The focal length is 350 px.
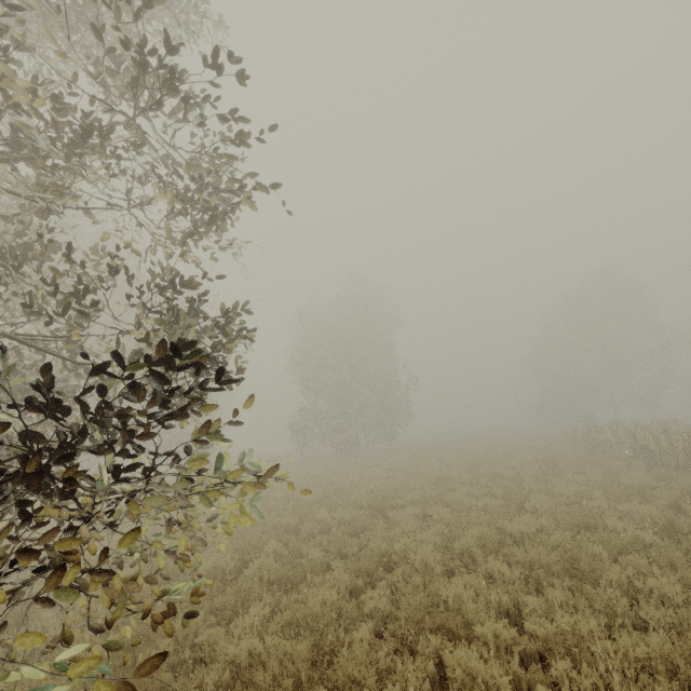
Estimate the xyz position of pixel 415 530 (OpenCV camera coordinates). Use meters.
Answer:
(1.87, 4.96, 9.26)

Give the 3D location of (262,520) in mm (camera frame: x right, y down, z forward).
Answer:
(-2660, 5649, 11125)

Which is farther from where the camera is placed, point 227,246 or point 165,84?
point 227,246

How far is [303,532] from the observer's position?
31.8ft

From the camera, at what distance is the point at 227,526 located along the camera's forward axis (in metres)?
3.85

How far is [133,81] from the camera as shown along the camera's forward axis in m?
3.75

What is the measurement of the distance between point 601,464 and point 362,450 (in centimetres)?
2289

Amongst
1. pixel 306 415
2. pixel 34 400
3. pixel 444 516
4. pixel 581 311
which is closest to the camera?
pixel 34 400

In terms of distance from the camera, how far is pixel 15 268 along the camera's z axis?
4.77m

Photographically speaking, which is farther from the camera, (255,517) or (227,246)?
(255,517)

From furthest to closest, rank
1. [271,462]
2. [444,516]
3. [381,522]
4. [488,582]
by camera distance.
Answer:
1. [271,462]
2. [381,522]
3. [444,516]
4. [488,582]

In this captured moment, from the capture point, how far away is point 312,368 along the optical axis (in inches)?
1281

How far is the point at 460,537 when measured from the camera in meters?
7.99

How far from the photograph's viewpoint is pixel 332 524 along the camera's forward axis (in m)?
10.5

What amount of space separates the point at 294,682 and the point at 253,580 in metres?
3.19

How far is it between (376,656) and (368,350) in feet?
104

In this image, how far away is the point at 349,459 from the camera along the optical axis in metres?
25.8

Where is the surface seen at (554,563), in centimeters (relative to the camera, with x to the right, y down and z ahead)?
(361, 376, 598)

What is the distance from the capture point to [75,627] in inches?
227

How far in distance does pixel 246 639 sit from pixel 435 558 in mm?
3759

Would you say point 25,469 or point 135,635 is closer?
point 25,469
